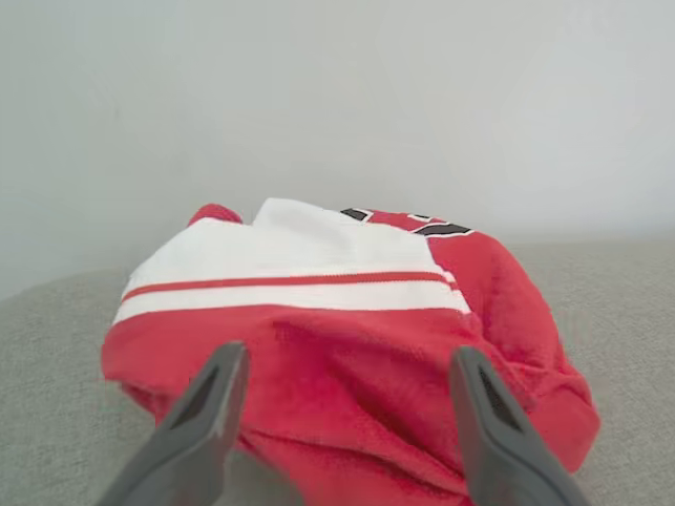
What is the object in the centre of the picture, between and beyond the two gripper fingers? It is a crumpled piece of red and white fabric that appears to be a garment.
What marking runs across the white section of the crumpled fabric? A thin red stripe
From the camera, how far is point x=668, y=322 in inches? 12.2
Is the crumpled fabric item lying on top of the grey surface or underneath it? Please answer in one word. On
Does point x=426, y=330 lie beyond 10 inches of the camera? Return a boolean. False
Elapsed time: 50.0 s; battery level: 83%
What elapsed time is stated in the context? The stated elapsed time is 50.0 s.
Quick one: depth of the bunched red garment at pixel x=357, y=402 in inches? 5.5
